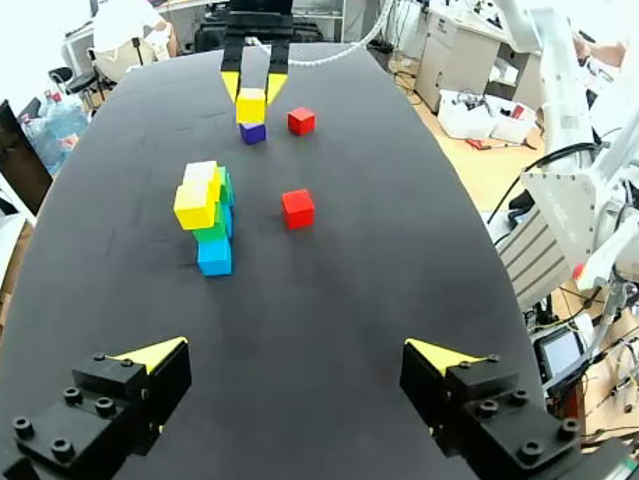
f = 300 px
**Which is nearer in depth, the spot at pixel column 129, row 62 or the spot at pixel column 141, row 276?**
spot at pixel column 141, row 276

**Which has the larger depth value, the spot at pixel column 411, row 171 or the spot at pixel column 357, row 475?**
spot at pixel column 411, row 171

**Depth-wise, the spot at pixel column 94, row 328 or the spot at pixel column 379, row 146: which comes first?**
spot at pixel column 94, row 328

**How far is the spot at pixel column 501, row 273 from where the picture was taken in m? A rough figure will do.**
0.33

